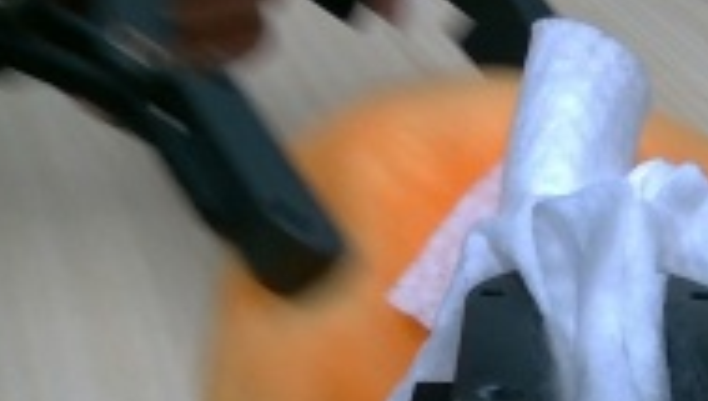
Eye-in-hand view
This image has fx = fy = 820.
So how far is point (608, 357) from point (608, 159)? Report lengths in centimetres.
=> About 3.3 centimeters.
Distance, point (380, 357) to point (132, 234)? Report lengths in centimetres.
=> About 20.3 centimeters apart.
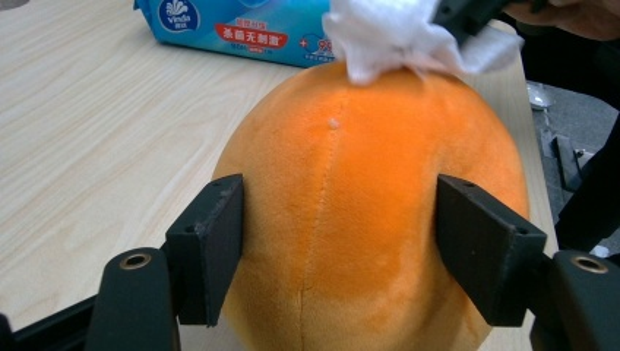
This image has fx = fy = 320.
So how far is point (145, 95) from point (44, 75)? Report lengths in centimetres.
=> About 8.5 centimeters.
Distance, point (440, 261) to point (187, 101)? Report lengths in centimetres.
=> About 21.5 centimeters apart.
